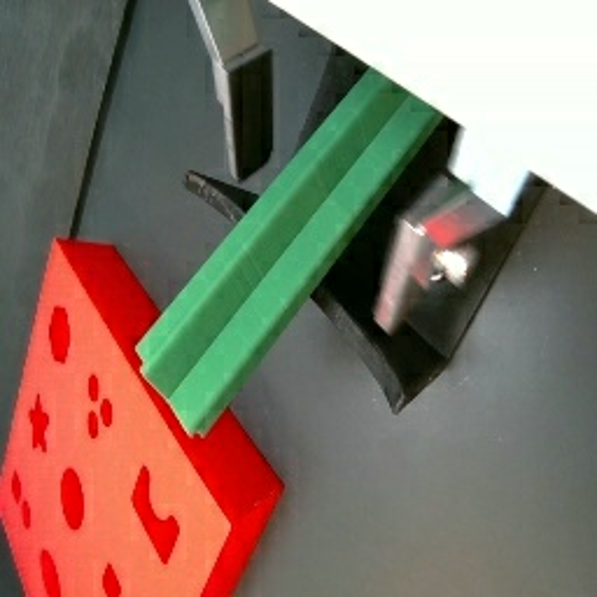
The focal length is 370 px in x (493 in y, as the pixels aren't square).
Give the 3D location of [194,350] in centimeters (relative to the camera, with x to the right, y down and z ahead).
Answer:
(-3.3, 1.3, 12.3)

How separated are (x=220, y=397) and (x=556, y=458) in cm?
14.2

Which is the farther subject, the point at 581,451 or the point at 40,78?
the point at 40,78

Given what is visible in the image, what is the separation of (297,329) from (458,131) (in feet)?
0.386

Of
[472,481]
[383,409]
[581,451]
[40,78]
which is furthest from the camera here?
[40,78]

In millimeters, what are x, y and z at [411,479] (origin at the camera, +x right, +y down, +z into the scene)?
(62, 69, 187)

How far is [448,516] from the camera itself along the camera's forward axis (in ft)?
0.581

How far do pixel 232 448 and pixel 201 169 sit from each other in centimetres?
15.1

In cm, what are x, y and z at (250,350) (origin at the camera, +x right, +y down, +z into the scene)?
(-1.4, 1.2, 12.1)

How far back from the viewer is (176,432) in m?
0.215

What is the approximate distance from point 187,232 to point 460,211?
0.726 feet

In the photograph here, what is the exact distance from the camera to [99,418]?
256 mm

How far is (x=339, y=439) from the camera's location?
21.0 cm

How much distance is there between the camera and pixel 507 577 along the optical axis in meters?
0.164

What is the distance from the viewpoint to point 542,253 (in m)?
0.156

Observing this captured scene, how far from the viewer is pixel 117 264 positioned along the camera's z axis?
315 millimetres

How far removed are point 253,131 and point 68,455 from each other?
0.250 meters

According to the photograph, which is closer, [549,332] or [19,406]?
[549,332]

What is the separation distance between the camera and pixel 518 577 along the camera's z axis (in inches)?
6.34

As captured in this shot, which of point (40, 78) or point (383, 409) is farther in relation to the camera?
point (40, 78)

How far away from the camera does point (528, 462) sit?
0.522ft

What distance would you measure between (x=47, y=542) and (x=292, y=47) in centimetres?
34.5

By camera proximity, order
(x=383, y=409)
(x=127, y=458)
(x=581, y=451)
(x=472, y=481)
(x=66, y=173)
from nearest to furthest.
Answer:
(x=581, y=451) → (x=472, y=481) → (x=383, y=409) → (x=127, y=458) → (x=66, y=173)
